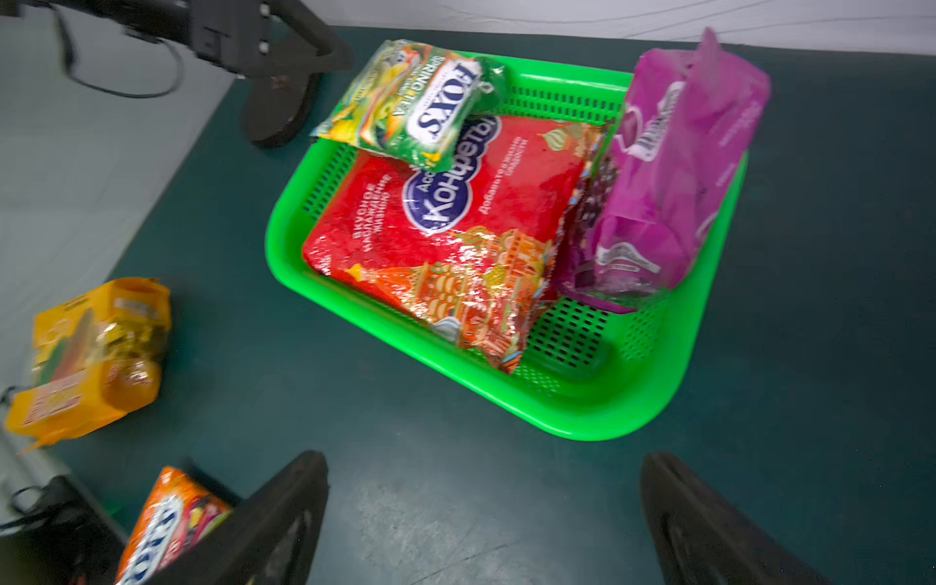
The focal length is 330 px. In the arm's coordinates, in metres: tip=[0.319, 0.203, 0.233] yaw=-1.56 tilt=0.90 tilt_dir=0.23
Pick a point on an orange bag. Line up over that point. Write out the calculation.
Orange bag: at (183, 513)
Going straight down, the gripper lands at: (541, 451)
Error right in the picture ≈ -0.360 m
Error up in the picture ≈ -0.059 m
Picture right, in the arm's axes = (cos(yaw), sin(yaw)) = (cos(-1.56), sin(-1.56)) = (0.011, -1.000)
Picture up, in the arm's axes = (-sin(yaw), cos(yaw)) = (1.000, 0.011)
Move = error right × picture right + error up × picture up = -0.360 × (0.011, -1.000) + (-0.059) × (1.000, 0.011) = (-0.063, 0.359) m
Goal = tip + move = (0.319, 0.203) + (-0.063, 0.359) = (0.256, 0.562) m
Length of the move = √((-0.063)² + 0.359²) = 0.364 m
Lined up to begin with (within 0.02 m)? 0.364 ≥ 0.02, so no
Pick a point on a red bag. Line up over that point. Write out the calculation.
Red bag: at (443, 242)
Going straight down, the gripper lands at: (541, 451)
Error right in the picture ≈ -0.065 m
Error up in the picture ≈ 0.154 m
Picture right, in the arm's axes = (cos(yaw), sin(yaw)) = (cos(-1.56), sin(-1.56)) = (0.011, -1.000)
Picture up, in the arm's axes = (-sin(yaw), cos(yaw)) = (1.000, 0.011)
Move = error right × picture right + error up × picture up = -0.065 × (0.011, -1.000) + 0.154 × (1.000, 0.011) = (0.153, 0.067) m
Goal = tip + move = (0.319, 0.203) + (0.153, 0.067) = (0.472, 0.270) m
Length of the move = √(0.153² + 0.067²) = 0.167 m
Lined up to begin with (within 0.02 m)? 0.167 ≥ 0.02, so no
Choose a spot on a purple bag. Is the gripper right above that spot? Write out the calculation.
Purple bag: at (697, 94)
Going straight down, the gripper lands at: (541, 451)
Error right in the picture ≈ 0.110 m
Error up in the picture ≈ 0.171 m
Picture right, in the arm's axes = (cos(yaw), sin(yaw)) = (cos(-1.56), sin(-1.56)) = (0.011, -1.000)
Picture up, in the arm's axes = (-sin(yaw), cos(yaw)) = (1.000, 0.011)
Move = error right × picture right + error up × picture up = 0.110 × (0.011, -1.000) + 0.171 × (1.000, 0.011) = (0.172, -0.108) m
Goal = tip + move = (0.319, 0.203) + (0.172, -0.108) = (0.491, 0.095) m
Length of the move = √(0.172² + (-0.108)²) = 0.203 m
Lined up (within 0.02 m)? 0.203 ≥ 0.02, so no
